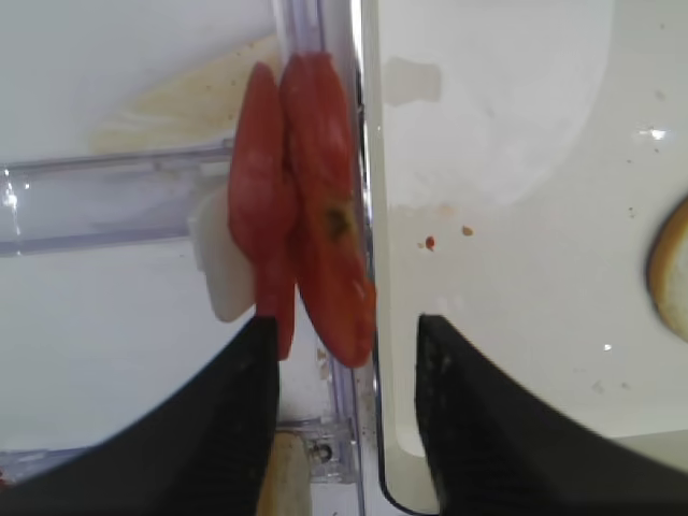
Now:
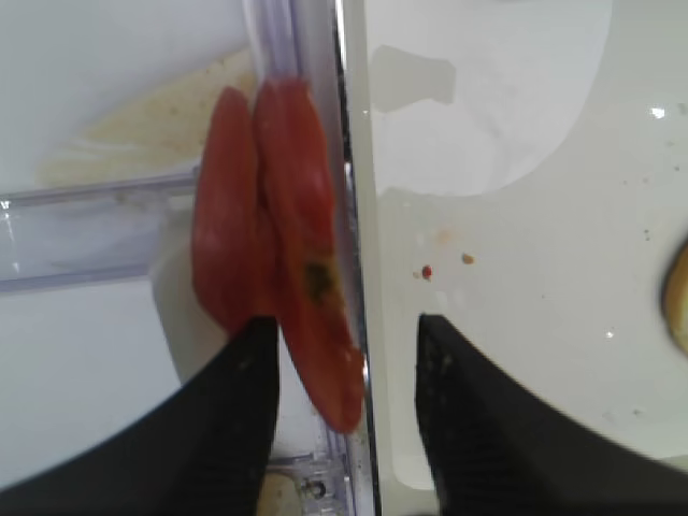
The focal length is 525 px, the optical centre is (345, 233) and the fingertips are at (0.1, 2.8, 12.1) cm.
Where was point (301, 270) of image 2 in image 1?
[321, 216]
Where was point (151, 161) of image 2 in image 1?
[185, 133]
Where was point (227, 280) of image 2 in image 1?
[258, 221]
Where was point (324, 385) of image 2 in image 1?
[338, 323]
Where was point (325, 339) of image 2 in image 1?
[341, 276]
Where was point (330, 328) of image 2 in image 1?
[347, 266]
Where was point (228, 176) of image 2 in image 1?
[261, 133]
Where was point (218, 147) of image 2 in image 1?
[253, 109]
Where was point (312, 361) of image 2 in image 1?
[328, 301]
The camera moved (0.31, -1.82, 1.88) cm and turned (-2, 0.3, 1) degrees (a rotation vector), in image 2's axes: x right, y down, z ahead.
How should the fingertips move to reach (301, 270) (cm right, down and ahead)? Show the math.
Same point in image 1: (321, 216)
Lens distortion: small
Corrected for the turn = (321, 216) rotated by (2, -0.3, -1) degrees = (318, 198)
Parallax in y = 198 - 270 = -72 px
Pixels from centre = 198 - 233 = -35 px
Depth = (focal length * move down - pixels from centre * move ahead) / parallax = (525 * (-1.82) - (-35) * 1.88) / (-72) = (-955.5 - (-65.8)) / (-72) = -889.7 / (-72) = 12.4 cm
Right of the camera = (x - centre x) * depth / focal length = (301 - 345) * 12.4 / 525 = -1.0 cm
Down from the camera = (y - centre y) * depth / focal length = (270 - 233) * 12.4 / 525 = 0.9 cm
Offset = (right, down, depth) - fingertips = (-1.0, 0.9, 12.4) - (0.1, 2.8, 12.1) = (-1.1, -1.9, 0.3) cm
Would closing now pinch that exact spot? maybe
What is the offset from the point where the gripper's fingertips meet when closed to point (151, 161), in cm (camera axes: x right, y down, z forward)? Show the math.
Same point in image 1: (185, 133)
Lens distortion: small
Corrected for the turn = (185, 133) rotated by (2, -0.3, -1) degrees = (179, 117)
Parallax in y = 117 - 161 = -44 px
Pixels from centre = 117 - 233 = -116 px
Depth = (focal length * move down - pixels from centre * move ahead) / parallax = (525 * (-1.82) - (-116) * 1.88) / (-44) = (-955.5 - (-218.08)) / (-44) = -737.42 / (-44) = 16.8 cm
Right of the camera = (x - centre x) * depth / focal length = (151 - 345) * 16.8 / 525 = -6.2 cm
Down from the camera = (y - centre y) * depth / focal length = (161 - 233) * 16.8 / 525 = -2.3 cm
Offset = (right, down, depth) - fingertips = (-6.2, -2.3, 16.8) - (0.1, 2.8, 12.1) = (-6.3, -5.1, 4.7) cm
Would closing now pinch that exact spot? no
